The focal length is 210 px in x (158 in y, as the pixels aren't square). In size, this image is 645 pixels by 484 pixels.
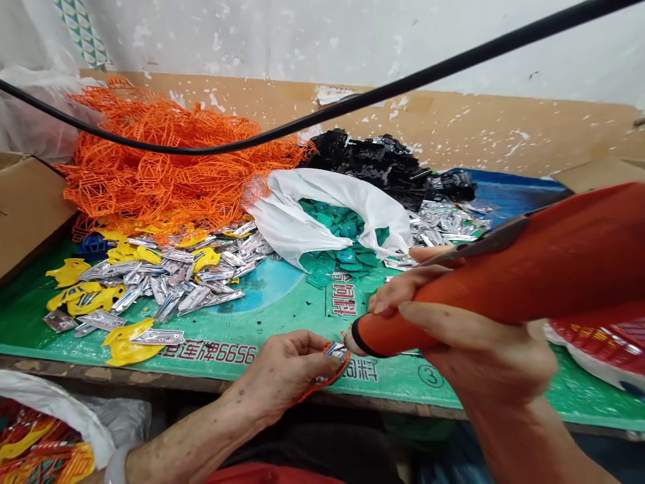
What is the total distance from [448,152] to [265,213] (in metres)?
0.77

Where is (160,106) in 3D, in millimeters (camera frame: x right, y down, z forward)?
(-323, -362, 391)

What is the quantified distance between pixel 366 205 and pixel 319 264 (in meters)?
0.19

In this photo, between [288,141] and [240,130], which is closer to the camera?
[240,130]

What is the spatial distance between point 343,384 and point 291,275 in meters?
0.22

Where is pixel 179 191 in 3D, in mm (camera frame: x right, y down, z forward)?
(-315, -148, 434)

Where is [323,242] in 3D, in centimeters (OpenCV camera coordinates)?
(0.0, 0.1, 38.9)

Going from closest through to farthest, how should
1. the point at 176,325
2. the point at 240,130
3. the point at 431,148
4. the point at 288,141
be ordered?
the point at 176,325
the point at 240,130
the point at 288,141
the point at 431,148

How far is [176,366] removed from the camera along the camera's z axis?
0.24 metres

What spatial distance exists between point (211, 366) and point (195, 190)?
0.43 m

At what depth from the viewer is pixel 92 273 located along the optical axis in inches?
12.24

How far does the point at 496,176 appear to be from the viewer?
0.94 metres

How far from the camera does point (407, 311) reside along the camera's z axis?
0.386 feet

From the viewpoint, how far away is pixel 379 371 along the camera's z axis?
28.6cm

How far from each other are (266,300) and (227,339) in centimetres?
9.0

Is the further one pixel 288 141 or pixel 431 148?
pixel 431 148

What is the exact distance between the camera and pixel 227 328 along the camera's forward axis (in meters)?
0.29

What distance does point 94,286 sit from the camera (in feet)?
0.92

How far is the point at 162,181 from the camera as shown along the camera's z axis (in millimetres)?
395

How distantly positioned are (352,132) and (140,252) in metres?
0.79

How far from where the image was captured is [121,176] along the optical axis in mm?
381

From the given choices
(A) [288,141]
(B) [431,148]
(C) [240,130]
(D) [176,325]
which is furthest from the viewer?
(B) [431,148]
